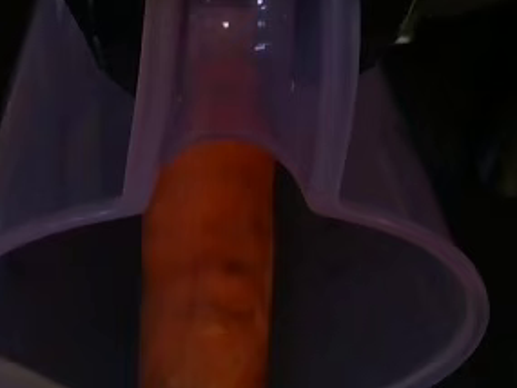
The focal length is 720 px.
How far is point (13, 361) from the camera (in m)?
0.138
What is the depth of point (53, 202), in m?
0.094
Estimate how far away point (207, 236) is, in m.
0.093
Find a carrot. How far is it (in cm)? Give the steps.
Position in the image: (205, 359)
Opposite edges: (139, 367), (266, 369)
Size in the image = √((266 - 139)² + (369 - 367)²) = 127 px
Physical size ≈ 1.8 cm
Depth = focal length · physical size / size in the image = 720 · 1.8 / 127 = 10.2 cm
